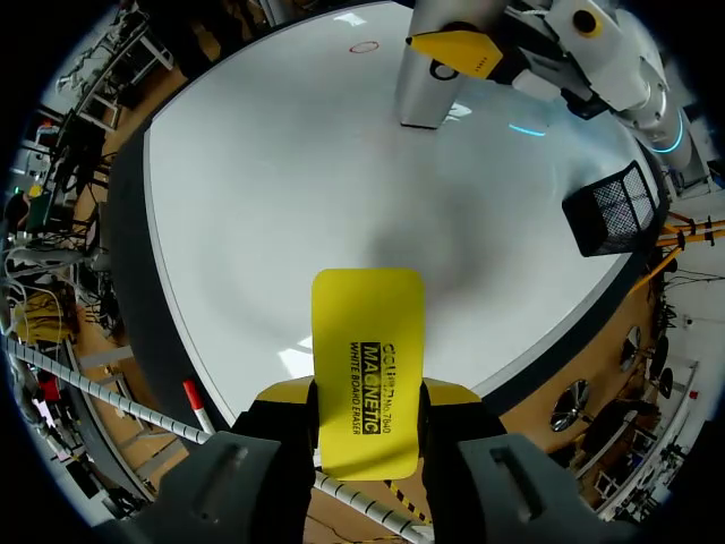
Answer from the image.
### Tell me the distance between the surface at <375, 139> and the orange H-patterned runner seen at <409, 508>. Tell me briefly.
I don't see an orange H-patterned runner.

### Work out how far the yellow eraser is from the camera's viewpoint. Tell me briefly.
Depth: 9.2cm.

